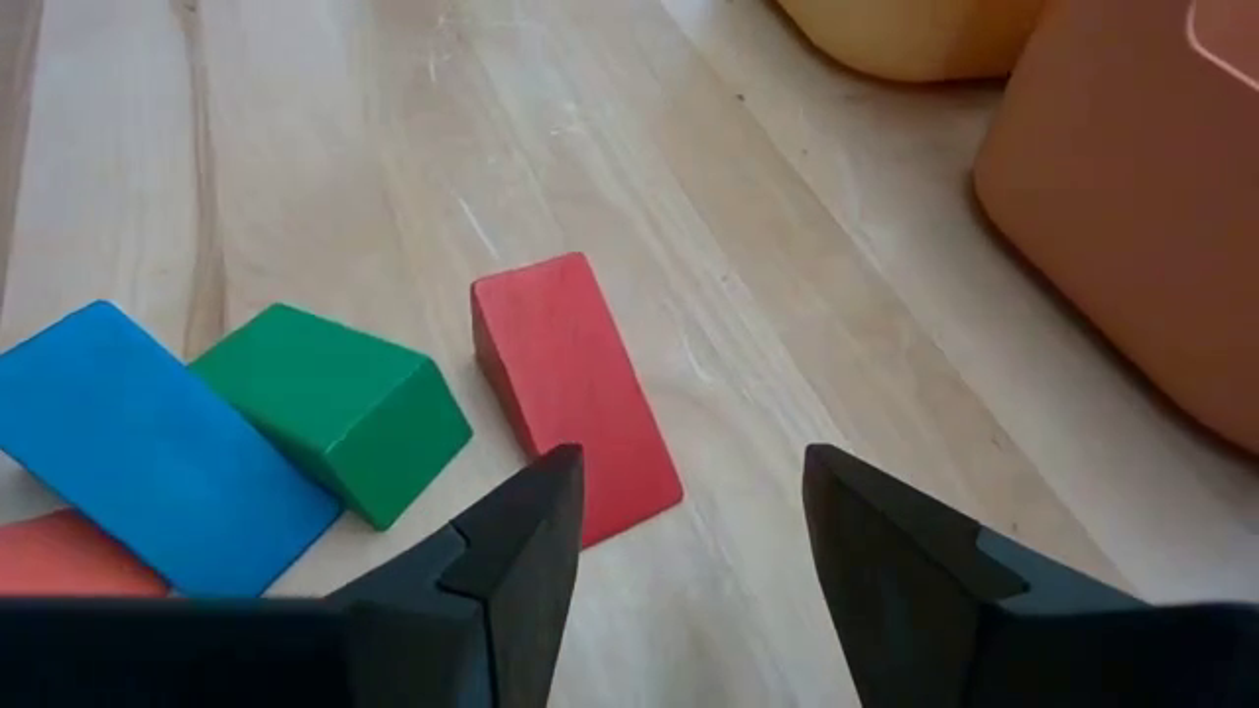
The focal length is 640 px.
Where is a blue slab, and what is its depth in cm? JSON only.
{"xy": [120, 429], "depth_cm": 12.0}
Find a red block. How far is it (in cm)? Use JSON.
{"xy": [553, 356], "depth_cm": 14.7}
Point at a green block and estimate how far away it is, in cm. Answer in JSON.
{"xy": [343, 394], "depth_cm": 13.0}
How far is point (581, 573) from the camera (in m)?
0.137
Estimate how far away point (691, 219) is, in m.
0.209
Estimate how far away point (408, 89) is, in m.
0.228
